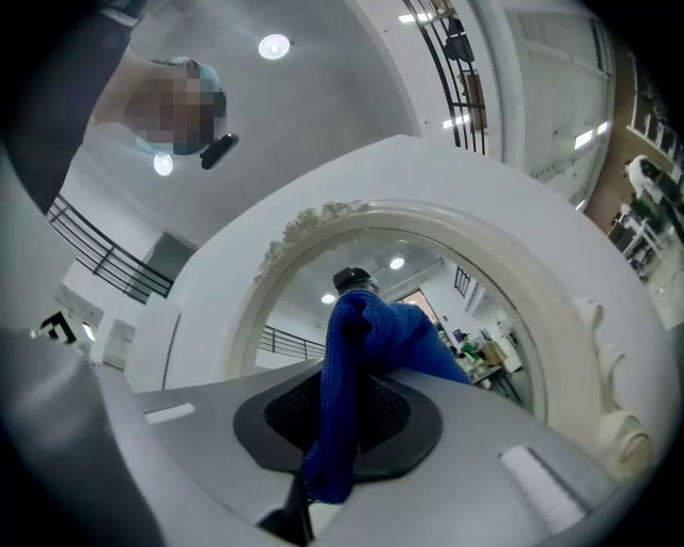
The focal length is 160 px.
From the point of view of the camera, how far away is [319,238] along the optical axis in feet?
1.154

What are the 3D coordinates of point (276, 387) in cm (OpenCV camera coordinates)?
(-3.0, 5.1, 6.4)

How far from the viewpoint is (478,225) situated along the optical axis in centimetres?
16.0

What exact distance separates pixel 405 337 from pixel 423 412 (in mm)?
47

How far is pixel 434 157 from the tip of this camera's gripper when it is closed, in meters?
0.520

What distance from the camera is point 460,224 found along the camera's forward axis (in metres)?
0.174

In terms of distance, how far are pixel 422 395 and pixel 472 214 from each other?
228 mm

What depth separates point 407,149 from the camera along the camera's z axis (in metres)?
0.447

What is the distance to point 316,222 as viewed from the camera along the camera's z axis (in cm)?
33.7

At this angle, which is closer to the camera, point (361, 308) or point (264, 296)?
point (361, 308)

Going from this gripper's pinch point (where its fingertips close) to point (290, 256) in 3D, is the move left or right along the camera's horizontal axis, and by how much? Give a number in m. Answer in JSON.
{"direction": "left", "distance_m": 0.112}

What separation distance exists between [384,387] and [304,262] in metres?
0.347

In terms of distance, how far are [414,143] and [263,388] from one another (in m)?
0.732

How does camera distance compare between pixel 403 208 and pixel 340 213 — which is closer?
pixel 403 208

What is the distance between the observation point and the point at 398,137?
572 mm

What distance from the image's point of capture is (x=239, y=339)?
30.0 cm

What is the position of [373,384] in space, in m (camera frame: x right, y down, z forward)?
(0.017, 0.059, 0.078)

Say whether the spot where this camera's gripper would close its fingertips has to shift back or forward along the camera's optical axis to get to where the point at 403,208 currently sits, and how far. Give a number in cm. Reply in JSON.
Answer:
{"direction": "forward", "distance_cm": 13.2}

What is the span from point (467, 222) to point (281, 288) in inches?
15.15

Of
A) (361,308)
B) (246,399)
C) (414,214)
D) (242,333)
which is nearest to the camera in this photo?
(246,399)

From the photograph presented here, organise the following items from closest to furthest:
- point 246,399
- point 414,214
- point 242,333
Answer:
point 246,399 → point 414,214 → point 242,333

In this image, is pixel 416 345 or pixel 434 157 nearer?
pixel 416 345

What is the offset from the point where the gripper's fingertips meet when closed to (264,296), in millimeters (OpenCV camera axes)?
(-170, -9, 243)

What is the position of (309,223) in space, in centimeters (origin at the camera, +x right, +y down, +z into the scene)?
(-7.1, -11.8, 34.2)

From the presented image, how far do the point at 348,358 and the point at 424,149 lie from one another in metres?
0.612

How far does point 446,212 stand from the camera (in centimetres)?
19.4

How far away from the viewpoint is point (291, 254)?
361 millimetres
